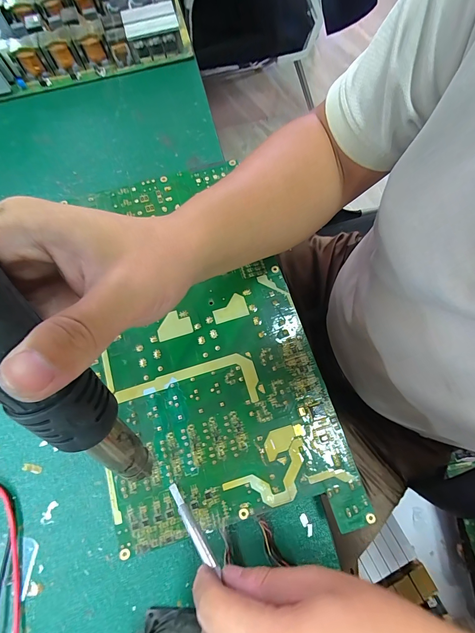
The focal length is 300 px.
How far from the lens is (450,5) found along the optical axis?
7.45 inches

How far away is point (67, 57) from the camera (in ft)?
1.38

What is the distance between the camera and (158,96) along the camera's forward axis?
0.43 metres

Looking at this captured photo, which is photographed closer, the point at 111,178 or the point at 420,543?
the point at 111,178

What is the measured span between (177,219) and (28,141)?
1.217 ft

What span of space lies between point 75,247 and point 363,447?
45.0 cm

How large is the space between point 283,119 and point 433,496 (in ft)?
5.07

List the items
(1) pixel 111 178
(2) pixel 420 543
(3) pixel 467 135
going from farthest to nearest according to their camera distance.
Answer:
1. (2) pixel 420 543
2. (1) pixel 111 178
3. (3) pixel 467 135

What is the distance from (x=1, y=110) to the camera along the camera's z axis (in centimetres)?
42.5

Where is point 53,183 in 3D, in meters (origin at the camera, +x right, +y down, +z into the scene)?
(-0.229, -0.162, 0.386)

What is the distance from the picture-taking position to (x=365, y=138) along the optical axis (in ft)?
0.86

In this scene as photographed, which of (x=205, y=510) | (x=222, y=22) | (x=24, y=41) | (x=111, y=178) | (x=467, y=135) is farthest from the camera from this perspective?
(x=222, y=22)

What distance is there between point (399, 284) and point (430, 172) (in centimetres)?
9.9

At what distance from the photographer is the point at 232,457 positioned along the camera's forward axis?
24.0cm

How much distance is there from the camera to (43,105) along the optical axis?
424 millimetres

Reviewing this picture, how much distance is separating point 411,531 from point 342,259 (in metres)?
0.73

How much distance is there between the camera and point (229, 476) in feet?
0.77

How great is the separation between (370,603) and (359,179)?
32.0 centimetres

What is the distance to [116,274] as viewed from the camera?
0.13 metres

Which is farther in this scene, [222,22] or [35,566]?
[222,22]

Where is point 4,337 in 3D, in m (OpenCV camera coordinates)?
(-0.080, 0.008, 0.104)

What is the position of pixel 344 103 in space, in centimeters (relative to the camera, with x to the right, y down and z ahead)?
(9.0, -17.6, 26.0)
